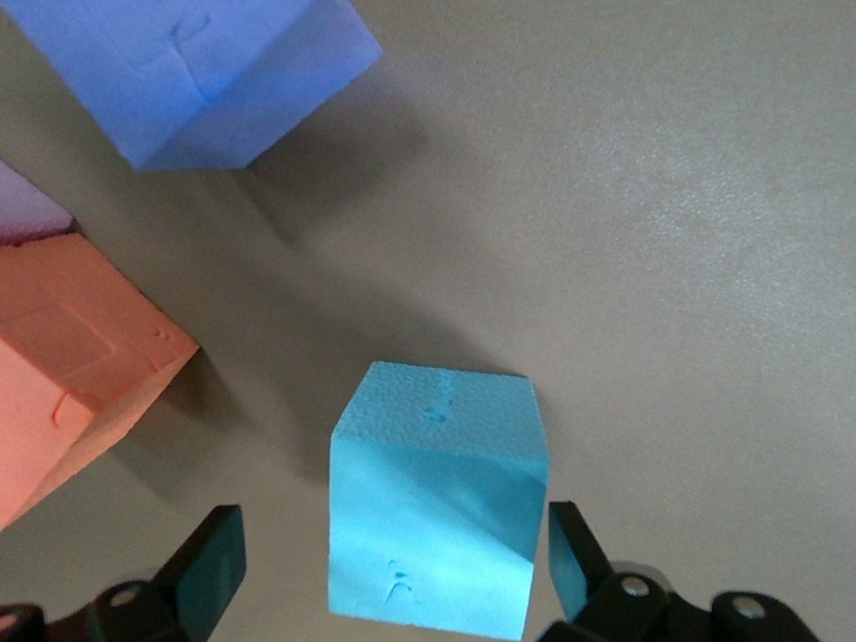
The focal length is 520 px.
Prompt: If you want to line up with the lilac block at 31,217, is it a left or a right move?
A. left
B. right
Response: A

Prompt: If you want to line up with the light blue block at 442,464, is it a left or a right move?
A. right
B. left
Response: A

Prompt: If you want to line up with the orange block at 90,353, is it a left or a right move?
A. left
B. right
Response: A

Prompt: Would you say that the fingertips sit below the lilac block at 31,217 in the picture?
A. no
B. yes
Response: B

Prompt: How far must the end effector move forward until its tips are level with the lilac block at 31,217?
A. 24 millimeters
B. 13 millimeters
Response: A

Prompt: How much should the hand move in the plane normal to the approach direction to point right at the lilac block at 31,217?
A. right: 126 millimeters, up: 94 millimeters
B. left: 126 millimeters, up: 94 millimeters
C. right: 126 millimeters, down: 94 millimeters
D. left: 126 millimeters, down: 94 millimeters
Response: B

